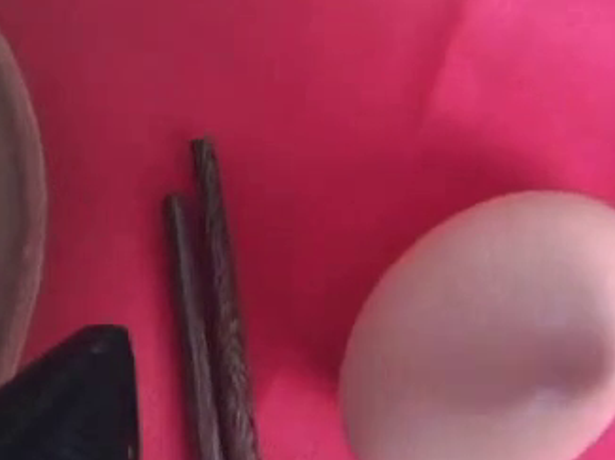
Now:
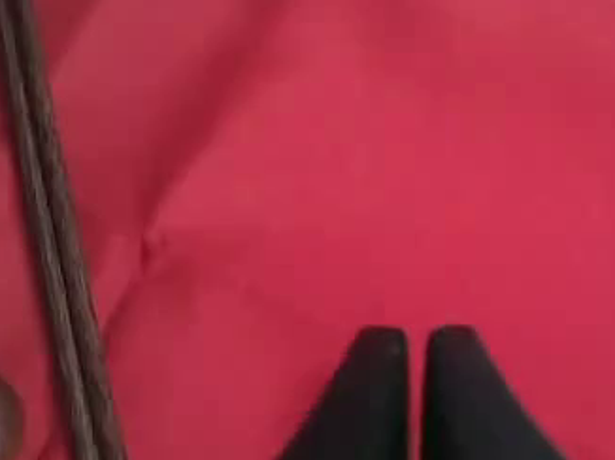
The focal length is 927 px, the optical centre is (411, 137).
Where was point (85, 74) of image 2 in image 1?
[315, 405]
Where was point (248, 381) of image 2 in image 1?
out of view
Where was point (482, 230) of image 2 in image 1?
out of view
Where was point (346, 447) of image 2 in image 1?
on the gripper
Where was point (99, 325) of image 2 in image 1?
out of view
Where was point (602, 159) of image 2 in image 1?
out of view
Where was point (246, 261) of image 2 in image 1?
out of view
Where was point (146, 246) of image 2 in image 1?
out of view
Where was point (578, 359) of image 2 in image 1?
out of view
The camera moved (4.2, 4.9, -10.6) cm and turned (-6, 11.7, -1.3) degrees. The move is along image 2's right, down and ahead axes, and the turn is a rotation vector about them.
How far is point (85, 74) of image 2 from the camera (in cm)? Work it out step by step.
Same point in image 1: (315, 405)
Lens distortion: small
Without the rotation = (315, 405) rotated by (6, -11.7, 1.3) degrees = (116, 307)
Shift in y = 307 - 74 = 233 px
Pixels from centre = 307 - 137 = 170 px
Depth = (focal length * move down - pixels from centre * move ahead) / shift = (927 * 4.9 - 170 * (-10.6)) / 233 = (4542.3 - (-1802)) / 233 = 6344.3 / 233 = 27.2 cm
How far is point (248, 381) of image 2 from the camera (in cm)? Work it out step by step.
Same point in image 1: out of view, so can't triangulate
Estimated depth ≈ 26.8 cm
